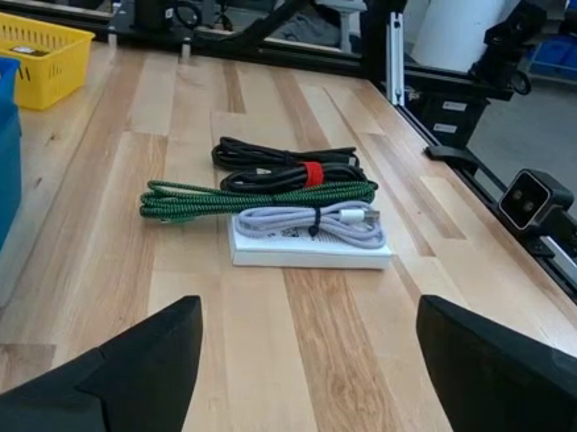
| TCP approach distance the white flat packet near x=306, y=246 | 20.8 centimeters. |
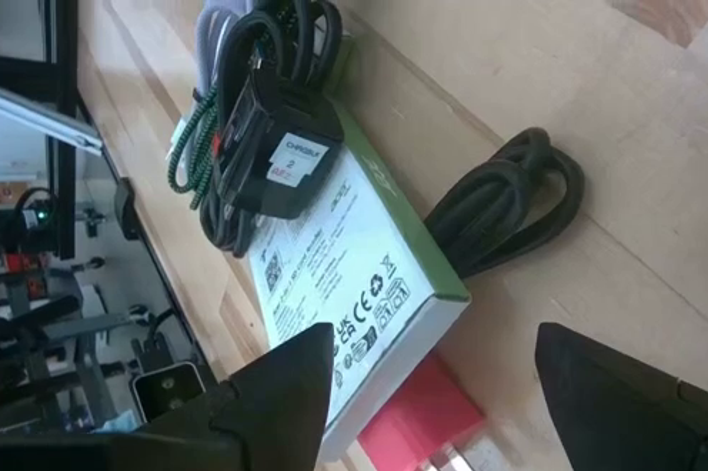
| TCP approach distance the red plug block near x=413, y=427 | 2.5 centimeters. |
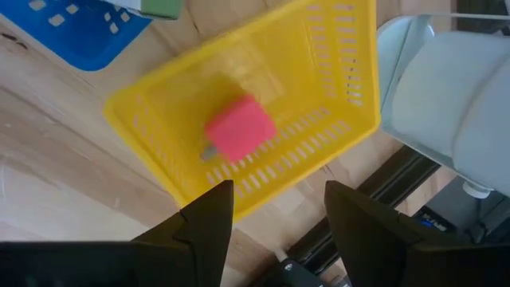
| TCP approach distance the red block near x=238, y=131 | 6.4 centimeters. |
